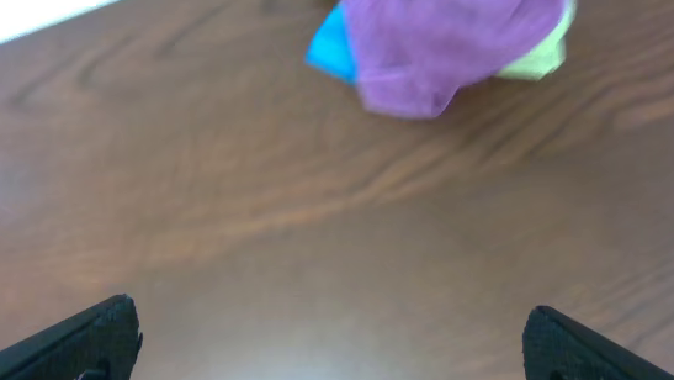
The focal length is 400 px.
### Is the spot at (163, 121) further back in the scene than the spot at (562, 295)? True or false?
true

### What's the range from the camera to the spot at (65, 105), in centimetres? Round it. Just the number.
46

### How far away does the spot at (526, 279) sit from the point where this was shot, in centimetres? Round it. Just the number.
34

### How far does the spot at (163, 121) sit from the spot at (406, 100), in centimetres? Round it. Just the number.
26

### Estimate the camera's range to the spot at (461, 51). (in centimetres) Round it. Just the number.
36

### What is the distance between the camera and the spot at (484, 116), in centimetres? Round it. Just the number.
38

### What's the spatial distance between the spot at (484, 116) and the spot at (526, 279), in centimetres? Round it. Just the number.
15

